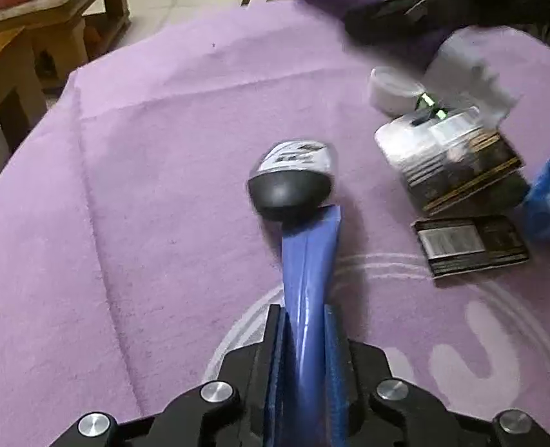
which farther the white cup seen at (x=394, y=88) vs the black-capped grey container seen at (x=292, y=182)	the white cup
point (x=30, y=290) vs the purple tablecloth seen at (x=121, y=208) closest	point (x=30, y=290)
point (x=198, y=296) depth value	14.4cm
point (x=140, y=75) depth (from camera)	23.1cm
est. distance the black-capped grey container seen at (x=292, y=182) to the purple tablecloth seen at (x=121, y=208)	7.6cm
